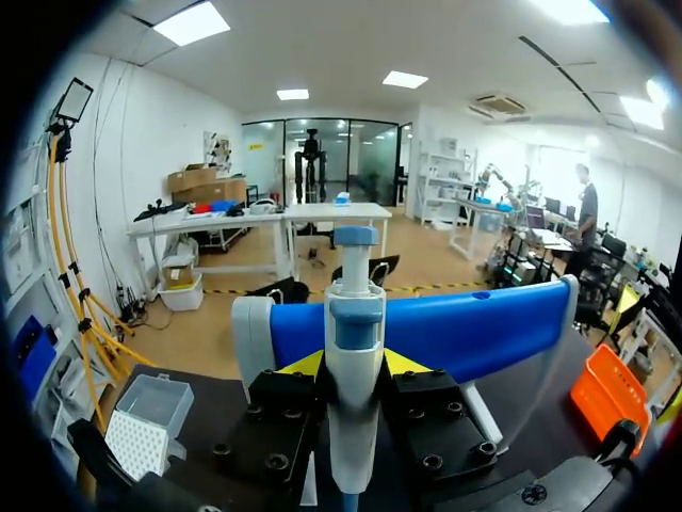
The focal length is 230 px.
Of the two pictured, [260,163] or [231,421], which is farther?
[260,163]

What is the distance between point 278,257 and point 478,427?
1583mm

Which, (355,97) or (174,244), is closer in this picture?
(174,244)

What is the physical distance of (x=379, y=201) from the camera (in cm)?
577.4

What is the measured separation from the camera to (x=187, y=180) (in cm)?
212.1

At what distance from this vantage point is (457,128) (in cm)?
374.8

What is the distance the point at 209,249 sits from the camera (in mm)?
2776

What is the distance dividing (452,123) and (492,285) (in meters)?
3.589

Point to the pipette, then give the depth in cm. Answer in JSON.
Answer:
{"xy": [354, 321], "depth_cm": 8.4}

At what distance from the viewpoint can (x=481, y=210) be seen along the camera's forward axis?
98.43 inches

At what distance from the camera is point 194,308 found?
1611 mm

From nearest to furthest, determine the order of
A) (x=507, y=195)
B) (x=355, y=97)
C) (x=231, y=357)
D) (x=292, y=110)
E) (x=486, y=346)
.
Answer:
1. (x=486, y=346)
2. (x=231, y=357)
3. (x=507, y=195)
4. (x=355, y=97)
5. (x=292, y=110)

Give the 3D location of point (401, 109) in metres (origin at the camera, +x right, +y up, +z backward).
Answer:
(1.151, 3.698, -4.285)

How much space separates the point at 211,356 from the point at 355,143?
543.0 cm

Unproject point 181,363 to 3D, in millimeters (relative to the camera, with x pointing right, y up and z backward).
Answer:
(-1143, -645, -1097)

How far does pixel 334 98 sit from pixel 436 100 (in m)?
2.128

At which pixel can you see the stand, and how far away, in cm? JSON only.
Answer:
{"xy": [480, 332], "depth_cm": 13.0}

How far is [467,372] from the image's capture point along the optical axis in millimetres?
134

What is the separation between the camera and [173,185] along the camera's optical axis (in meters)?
2.047
